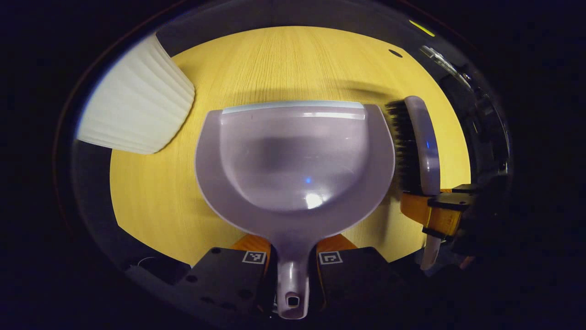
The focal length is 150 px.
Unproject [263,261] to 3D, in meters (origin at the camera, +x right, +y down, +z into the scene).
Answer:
(-0.017, 0.062, 0.067)

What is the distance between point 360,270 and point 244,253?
6.9 cm

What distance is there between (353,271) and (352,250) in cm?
2.1

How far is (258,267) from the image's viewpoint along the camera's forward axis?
0.199 ft

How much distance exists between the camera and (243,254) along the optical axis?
0.073 metres

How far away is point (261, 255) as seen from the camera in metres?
0.073

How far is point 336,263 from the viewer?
0.063 m

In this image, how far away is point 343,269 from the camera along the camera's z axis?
0.056 metres

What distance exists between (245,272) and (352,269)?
5.6 centimetres

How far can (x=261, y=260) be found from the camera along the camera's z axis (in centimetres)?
6.8

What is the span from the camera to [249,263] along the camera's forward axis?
0.064m

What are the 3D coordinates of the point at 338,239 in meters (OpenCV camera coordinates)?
(0.035, 0.062, 0.094)

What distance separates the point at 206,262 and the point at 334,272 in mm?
72

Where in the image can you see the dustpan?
(295, 160)

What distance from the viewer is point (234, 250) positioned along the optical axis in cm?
7.5
